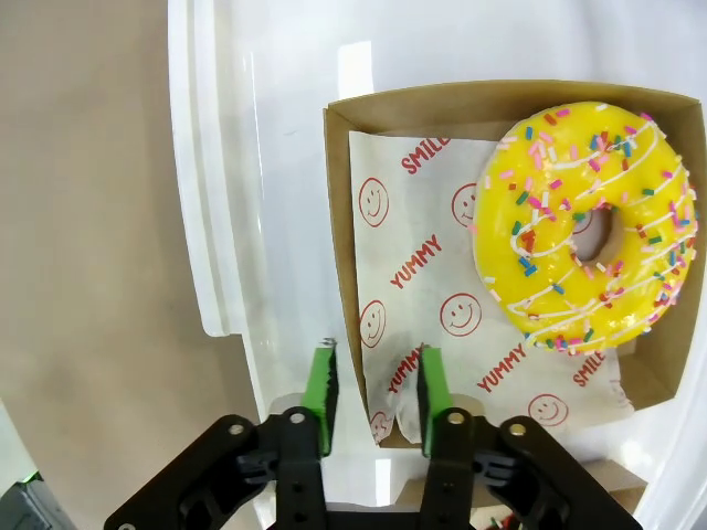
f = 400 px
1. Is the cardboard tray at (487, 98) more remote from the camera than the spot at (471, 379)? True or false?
false
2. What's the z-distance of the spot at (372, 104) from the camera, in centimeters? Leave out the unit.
11.9
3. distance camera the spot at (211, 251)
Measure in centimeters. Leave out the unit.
14.4
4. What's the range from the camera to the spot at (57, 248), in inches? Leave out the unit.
7.4
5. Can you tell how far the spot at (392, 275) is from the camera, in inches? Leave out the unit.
6.2
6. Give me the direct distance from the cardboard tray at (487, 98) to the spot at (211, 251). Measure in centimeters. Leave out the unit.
11.2
